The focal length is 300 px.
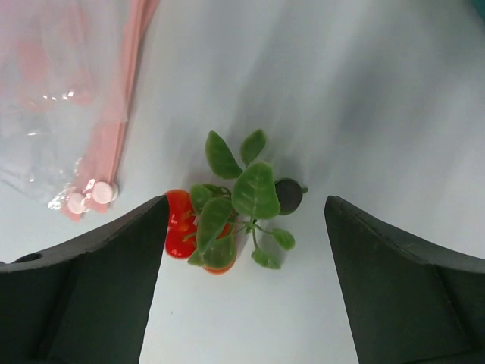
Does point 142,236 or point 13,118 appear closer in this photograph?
point 142,236

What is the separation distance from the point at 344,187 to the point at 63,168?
7.87 inches

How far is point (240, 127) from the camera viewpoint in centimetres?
18.5

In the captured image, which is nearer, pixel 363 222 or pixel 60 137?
pixel 363 222

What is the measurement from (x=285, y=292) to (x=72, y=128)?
18.9cm

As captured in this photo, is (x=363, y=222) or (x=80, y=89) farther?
(x=80, y=89)

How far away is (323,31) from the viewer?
0.550 feet

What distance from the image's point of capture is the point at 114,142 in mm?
206

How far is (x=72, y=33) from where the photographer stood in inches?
7.98

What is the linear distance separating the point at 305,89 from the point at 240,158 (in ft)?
0.185

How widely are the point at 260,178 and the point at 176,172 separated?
7.7 centimetres

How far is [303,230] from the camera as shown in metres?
0.184

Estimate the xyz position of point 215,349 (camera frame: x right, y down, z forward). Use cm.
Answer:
(-2.2, 11.9, 21.0)

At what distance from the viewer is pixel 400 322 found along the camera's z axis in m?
0.077

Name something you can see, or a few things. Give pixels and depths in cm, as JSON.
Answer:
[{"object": "sprig", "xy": [235, 201], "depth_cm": 15.1}]

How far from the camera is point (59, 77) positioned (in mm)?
209

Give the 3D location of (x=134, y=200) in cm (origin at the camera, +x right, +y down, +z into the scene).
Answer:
(-7.9, 1.2, 20.9)

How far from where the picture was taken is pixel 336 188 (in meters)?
0.176
